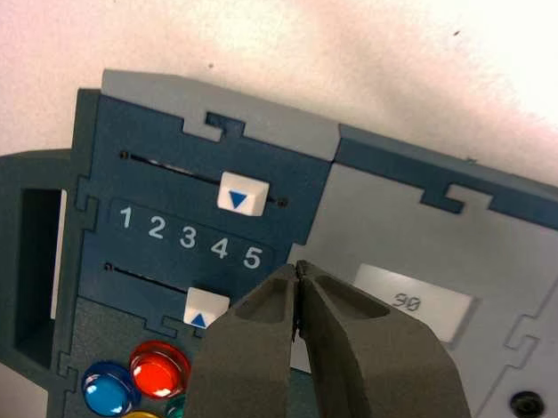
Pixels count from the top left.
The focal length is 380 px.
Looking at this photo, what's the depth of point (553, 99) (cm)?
21.1 cm
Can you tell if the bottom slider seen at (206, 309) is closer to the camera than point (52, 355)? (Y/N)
Y
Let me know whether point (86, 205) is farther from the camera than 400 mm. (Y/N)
N
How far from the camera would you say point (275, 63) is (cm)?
22.6 cm
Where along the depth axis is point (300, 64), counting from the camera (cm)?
22.4 cm
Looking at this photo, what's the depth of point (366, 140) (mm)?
150 mm
